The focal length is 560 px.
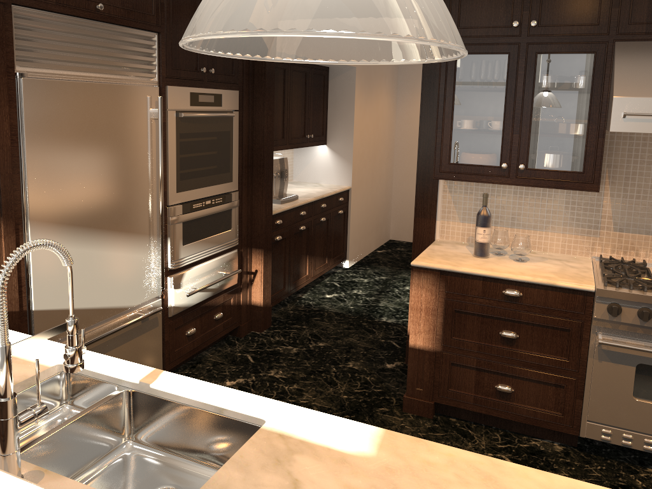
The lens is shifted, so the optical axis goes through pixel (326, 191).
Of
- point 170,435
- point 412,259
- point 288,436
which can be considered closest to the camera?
point 288,436

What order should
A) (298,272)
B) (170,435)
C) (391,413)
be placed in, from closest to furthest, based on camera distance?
(170,435)
(391,413)
(298,272)

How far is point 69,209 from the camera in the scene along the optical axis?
2.68 meters

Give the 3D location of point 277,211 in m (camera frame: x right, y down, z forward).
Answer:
(-0.39, 0.16, 4.54)

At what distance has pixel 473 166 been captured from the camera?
327 cm

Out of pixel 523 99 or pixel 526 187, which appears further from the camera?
pixel 526 187

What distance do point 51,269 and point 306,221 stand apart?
2.74 m

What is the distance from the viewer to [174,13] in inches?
129

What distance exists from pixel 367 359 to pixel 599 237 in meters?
1.73

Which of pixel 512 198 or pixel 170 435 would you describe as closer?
pixel 170 435

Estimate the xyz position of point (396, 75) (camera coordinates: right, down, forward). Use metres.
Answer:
(0.90, -1.48, 7.20)

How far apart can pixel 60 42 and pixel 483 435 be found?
9.65 ft

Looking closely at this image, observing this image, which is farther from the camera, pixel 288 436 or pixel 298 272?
pixel 298 272

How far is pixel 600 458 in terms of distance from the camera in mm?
2895

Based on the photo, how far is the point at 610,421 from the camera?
2.84m

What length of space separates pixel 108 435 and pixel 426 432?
1.95 m

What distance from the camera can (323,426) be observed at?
1490mm

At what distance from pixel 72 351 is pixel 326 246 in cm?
434

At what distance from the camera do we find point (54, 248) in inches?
50.3

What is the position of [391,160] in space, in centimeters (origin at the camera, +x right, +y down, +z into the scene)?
(86, -41, 734)

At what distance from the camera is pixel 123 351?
3.10 meters

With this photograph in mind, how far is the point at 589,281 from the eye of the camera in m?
2.87

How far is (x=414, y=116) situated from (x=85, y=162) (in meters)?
5.13
